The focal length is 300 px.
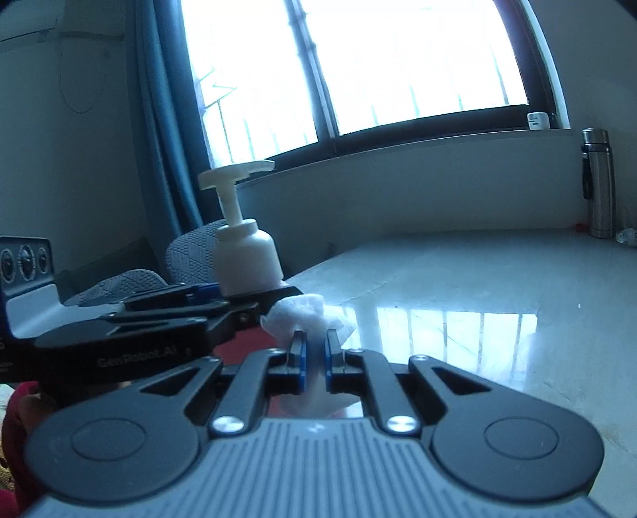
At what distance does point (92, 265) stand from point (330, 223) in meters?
1.07

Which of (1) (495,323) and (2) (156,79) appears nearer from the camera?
(1) (495,323)

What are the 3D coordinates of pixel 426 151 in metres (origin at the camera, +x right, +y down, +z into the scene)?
(0.268, -0.335, 0.717)

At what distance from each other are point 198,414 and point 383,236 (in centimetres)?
83.5

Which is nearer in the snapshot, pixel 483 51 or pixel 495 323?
pixel 495 323

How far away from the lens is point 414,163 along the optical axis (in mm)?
751

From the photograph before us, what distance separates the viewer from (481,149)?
0.62 metres

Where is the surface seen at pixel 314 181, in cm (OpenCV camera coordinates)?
(-4.1, -32.5, 99.2)

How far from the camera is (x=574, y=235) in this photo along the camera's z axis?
51.0 cm

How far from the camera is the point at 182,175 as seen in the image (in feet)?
3.23

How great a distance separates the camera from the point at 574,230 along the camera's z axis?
52.8cm

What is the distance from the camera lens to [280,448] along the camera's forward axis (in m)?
0.05

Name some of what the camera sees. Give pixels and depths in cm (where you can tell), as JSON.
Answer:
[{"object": "steel flask", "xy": [597, 183]}, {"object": "crumpled white tissue", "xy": [309, 317], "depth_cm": 12.5}, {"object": "bottle", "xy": [247, 255], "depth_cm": 20.2}]

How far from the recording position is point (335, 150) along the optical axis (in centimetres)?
104.1

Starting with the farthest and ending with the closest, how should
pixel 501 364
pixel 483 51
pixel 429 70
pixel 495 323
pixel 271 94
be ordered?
pixel 271 94 > pixel 429 70 > pixel 483 51 > pixel 495 323 > pixel 501 364

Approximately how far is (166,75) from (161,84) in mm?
54

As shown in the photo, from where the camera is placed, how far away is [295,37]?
2.925 feet

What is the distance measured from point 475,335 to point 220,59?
1524 mm
